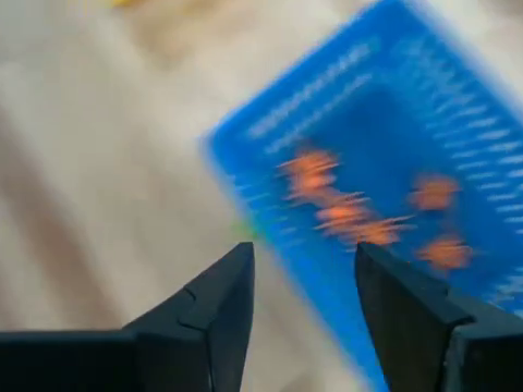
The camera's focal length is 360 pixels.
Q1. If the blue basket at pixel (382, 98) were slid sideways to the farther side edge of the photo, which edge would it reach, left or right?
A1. left

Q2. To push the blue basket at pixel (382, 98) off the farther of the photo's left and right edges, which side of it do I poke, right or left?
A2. right

